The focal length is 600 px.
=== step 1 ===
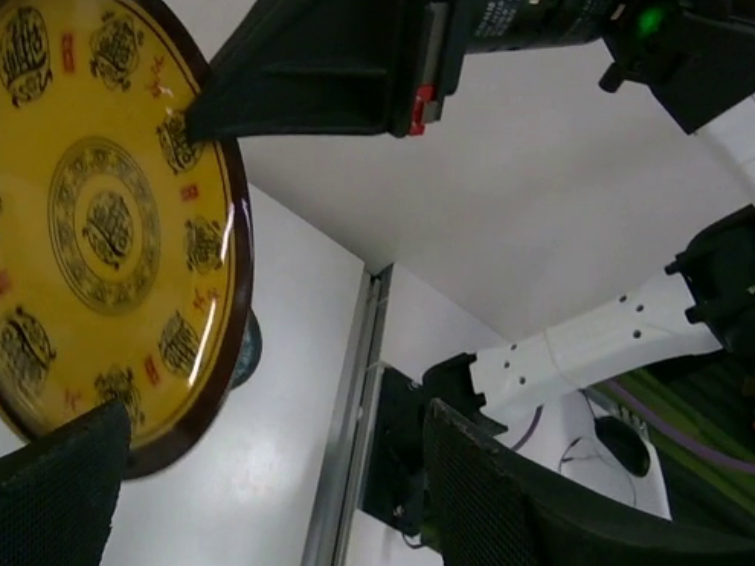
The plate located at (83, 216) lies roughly 3 inches from the fingertips.
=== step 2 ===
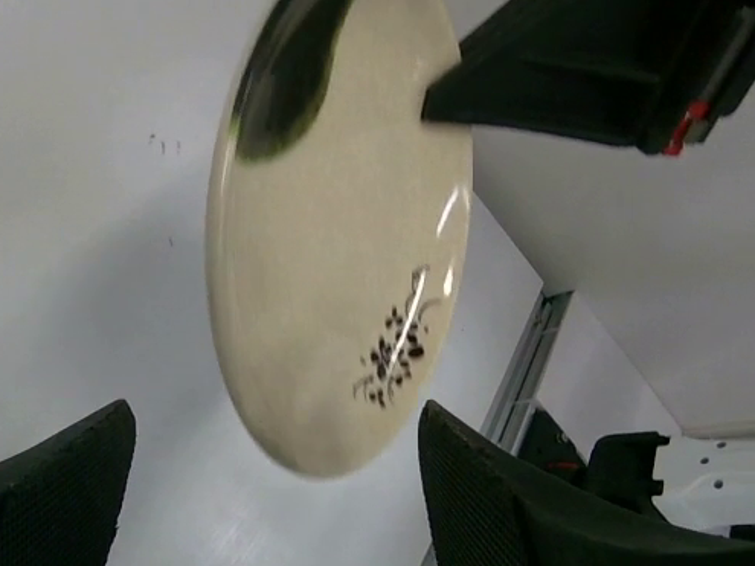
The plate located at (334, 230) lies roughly 2 inches from the fingertips.
